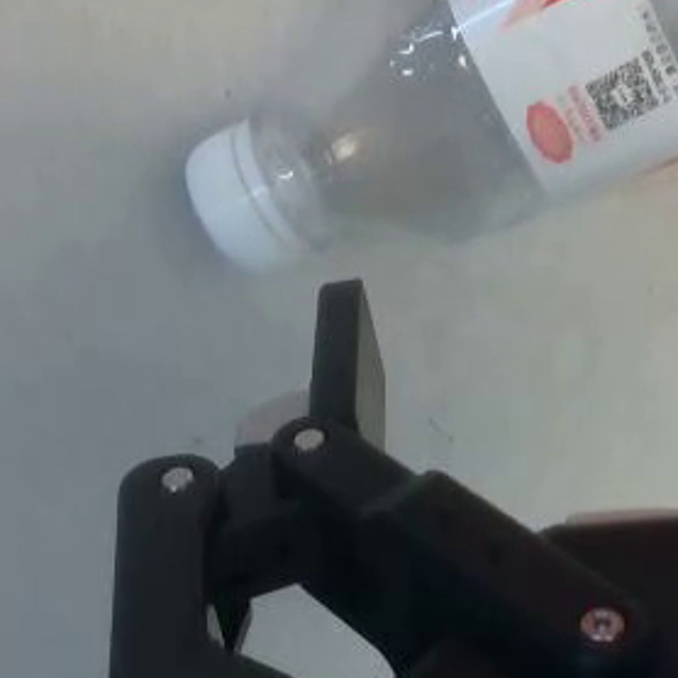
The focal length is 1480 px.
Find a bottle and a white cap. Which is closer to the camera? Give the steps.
Bottle: at (542, 47), depth: about 28.4 cm
White cap: at (257, 237), depth: about 32.6 cm
Comparison: 28.4 < 32.6
Closer: bottle
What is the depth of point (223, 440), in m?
0.417
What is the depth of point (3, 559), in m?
0.445
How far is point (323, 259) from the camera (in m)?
0.381
